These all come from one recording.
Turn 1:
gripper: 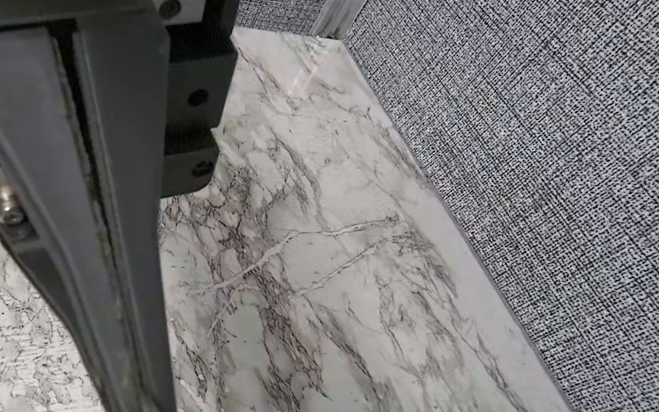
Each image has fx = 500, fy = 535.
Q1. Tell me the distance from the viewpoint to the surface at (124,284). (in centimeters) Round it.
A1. ~9 centimeters

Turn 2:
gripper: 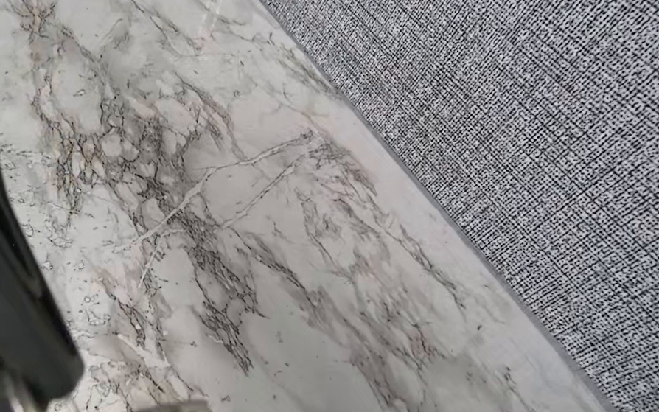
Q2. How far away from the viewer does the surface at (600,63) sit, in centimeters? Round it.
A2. ~57 centimeters

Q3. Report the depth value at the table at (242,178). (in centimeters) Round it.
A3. ~54 centimeters

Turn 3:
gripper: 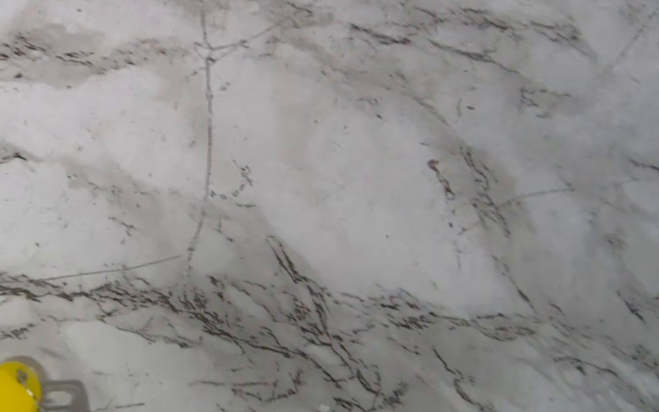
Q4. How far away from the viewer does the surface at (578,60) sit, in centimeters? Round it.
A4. ~31 centimeters

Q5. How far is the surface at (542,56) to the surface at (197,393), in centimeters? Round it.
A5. ~23 centimeters

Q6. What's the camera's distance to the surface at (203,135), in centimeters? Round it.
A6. ~21 centimeters

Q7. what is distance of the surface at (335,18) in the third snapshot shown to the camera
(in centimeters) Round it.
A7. ~25 centimeters

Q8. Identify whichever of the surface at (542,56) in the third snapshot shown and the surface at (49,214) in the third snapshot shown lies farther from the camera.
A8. The surface at (542,56) in the third snapshot shown

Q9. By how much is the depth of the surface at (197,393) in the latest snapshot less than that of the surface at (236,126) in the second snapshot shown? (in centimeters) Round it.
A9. 41 centimeters

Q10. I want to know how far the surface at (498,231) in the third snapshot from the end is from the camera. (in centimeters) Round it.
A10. ~71 centimeters

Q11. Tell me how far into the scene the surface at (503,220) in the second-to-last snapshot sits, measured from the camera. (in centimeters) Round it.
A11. ~65 centimeters

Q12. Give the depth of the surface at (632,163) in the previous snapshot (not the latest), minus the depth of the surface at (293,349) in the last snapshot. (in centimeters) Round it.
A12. 37 centimeters

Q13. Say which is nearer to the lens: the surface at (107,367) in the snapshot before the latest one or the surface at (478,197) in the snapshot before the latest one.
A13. The surface at (107,367) in the snapshot before the latest one

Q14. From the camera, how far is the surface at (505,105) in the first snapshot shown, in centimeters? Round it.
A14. ~71 centimeters

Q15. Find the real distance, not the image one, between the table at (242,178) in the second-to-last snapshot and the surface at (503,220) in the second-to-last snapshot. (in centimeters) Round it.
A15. ~30 centimeters

